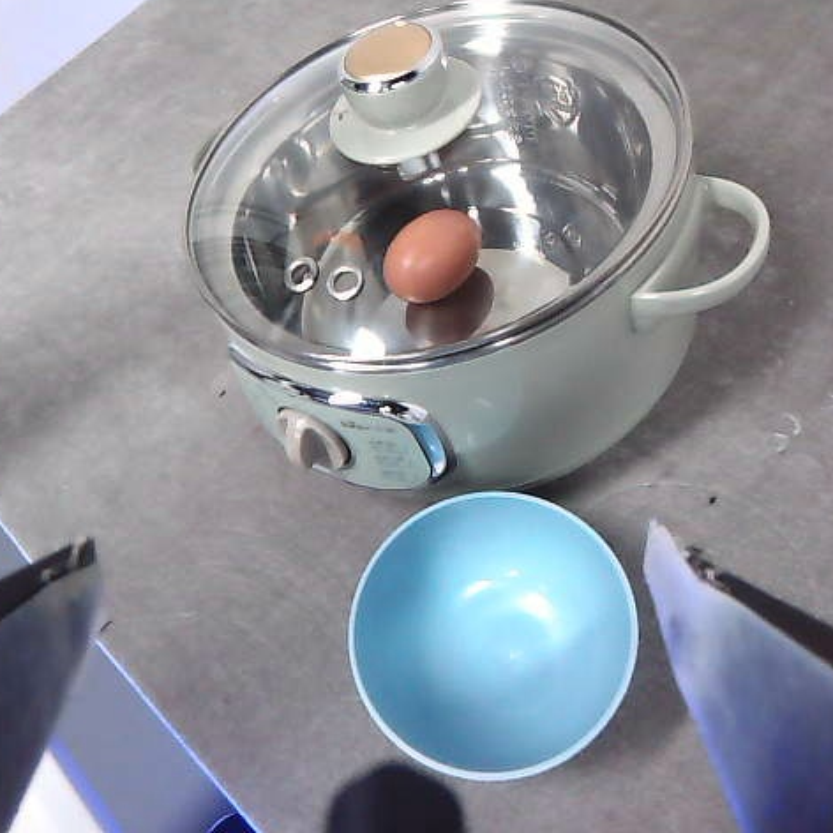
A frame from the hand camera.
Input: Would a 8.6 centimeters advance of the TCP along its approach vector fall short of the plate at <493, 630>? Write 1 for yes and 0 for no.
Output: 1
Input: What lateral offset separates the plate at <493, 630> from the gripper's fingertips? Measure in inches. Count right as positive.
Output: 2.1
